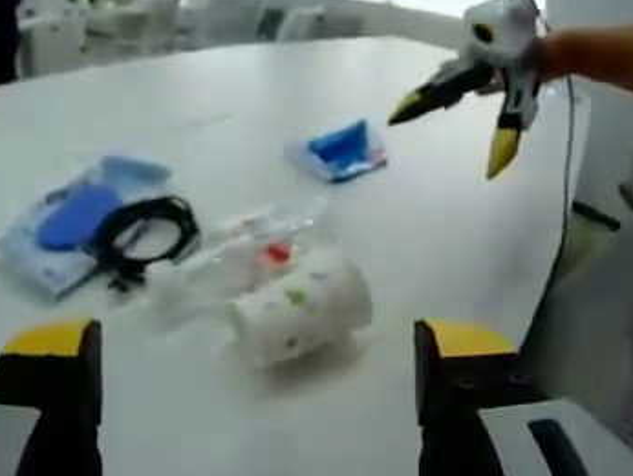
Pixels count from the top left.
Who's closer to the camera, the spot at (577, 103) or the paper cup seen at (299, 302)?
the paper cup seen at (299, 302)
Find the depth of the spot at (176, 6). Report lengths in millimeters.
around 2420 millimeters
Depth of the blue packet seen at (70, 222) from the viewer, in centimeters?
around 33.3 centimeters
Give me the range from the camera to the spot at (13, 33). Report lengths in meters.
around 1.695 meters
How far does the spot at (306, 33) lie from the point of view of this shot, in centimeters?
around 161.9 centimeters
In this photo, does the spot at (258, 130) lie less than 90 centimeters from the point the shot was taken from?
yes
